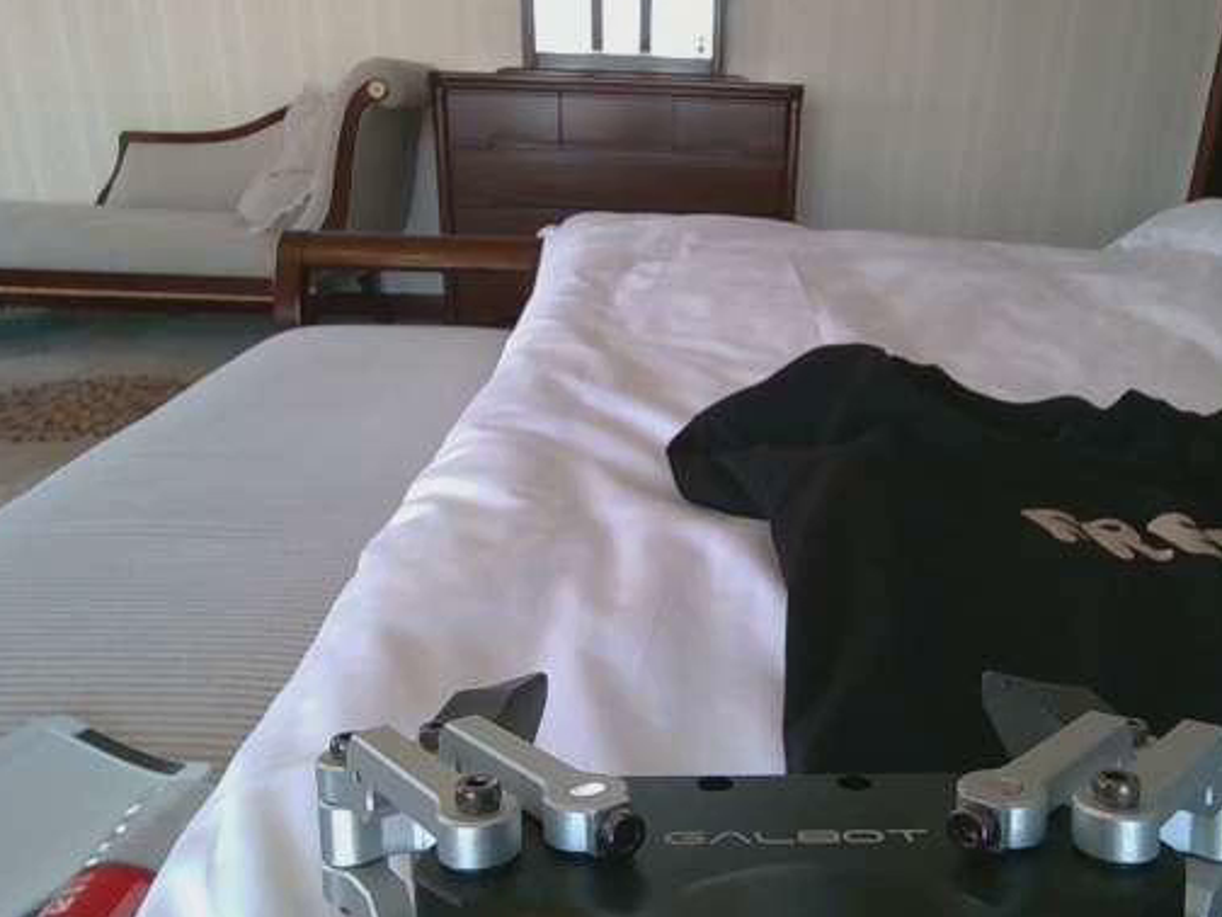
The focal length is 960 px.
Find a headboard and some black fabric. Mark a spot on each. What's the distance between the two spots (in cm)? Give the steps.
Headboard: pixel (534, 146), depth ≈ 299.6 cm
Black fabric: pixel (961, 532), depth ≈ 46.5 cm
Offset across the image ≈ 126.2 cm
Depth offset = 299.6 - 46.5 = 253.1 cm
Distance = sqrt(offset across the image^2 + depth offset^2) = sqrt(126.2^2 + 253.1^2) = 282.8 cm
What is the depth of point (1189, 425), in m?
0.657
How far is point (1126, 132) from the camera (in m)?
3.534
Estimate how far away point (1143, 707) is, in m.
0.360
